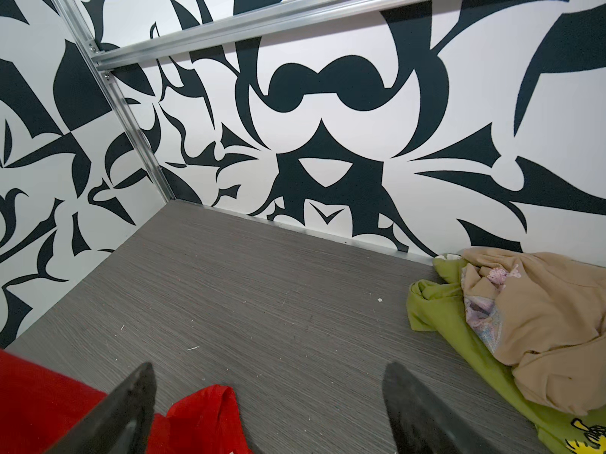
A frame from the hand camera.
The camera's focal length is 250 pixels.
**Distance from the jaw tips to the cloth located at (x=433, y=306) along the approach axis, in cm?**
22.2 cm

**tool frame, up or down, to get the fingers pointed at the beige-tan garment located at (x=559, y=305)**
down

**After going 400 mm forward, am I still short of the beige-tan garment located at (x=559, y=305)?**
nope

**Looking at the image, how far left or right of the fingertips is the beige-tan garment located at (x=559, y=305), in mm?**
right: 362 mm

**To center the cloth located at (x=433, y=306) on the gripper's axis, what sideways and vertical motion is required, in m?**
right: 0.240 m; down: 0.176 m

